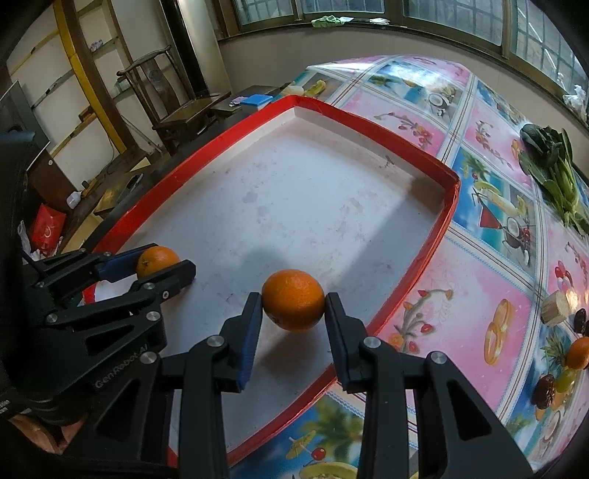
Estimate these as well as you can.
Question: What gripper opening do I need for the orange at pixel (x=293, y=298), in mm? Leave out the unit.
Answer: 31

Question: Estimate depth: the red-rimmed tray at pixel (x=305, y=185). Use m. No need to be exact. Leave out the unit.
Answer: 0.18

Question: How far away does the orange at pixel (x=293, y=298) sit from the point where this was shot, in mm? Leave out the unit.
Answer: 104

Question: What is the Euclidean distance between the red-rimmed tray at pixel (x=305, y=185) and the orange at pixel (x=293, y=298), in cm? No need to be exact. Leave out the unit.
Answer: 10

